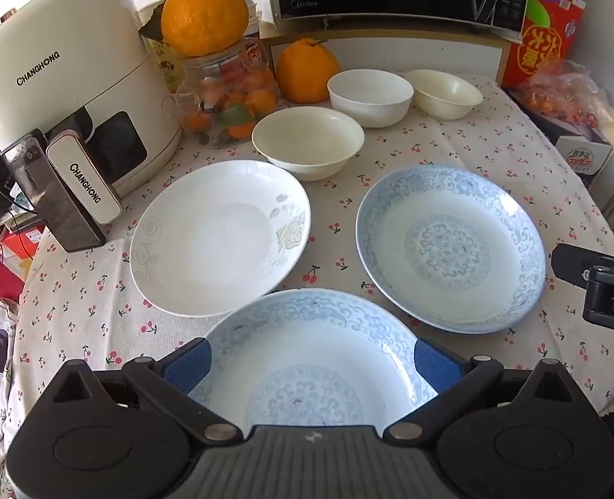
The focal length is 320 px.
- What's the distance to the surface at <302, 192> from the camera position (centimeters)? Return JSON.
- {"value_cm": 27.3}
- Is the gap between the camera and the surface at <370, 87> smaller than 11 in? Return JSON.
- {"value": false}
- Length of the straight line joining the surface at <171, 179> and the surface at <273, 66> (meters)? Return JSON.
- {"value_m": 0.286}
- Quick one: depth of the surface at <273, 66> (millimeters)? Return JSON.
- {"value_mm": 473}
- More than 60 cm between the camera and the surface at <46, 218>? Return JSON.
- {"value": false}
